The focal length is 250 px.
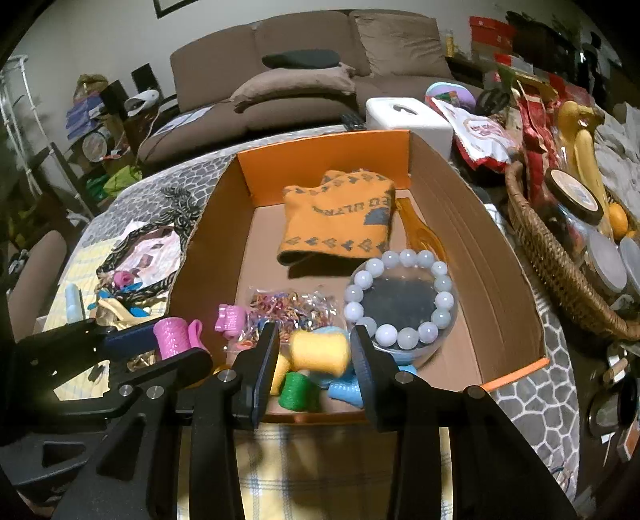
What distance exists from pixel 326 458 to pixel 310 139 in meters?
0.338

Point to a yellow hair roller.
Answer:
(320, 352)

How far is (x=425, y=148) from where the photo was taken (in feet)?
0.810

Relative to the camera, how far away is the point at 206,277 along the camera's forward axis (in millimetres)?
208

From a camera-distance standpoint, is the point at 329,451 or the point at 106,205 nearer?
the point at 329,451

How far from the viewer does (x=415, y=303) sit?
148mm

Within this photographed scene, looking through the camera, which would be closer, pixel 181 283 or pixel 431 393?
pixel 431 393

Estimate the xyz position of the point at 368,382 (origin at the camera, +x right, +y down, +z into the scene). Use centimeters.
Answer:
(1.9, 4.2, 8.0)

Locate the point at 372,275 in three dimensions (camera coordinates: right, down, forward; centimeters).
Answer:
(4.0, 0.7, 16.7)

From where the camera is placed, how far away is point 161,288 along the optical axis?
270 millimetres

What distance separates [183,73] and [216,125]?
2.654 feet

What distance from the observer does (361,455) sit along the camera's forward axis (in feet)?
0.483

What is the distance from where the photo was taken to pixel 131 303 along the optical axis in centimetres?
26.8

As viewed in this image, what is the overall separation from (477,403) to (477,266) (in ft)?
0.536

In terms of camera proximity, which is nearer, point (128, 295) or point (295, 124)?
point (128, 295)

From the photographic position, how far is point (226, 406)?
0.065m

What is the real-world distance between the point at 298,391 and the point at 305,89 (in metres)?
1.014

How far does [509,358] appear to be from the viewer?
5.17 inches
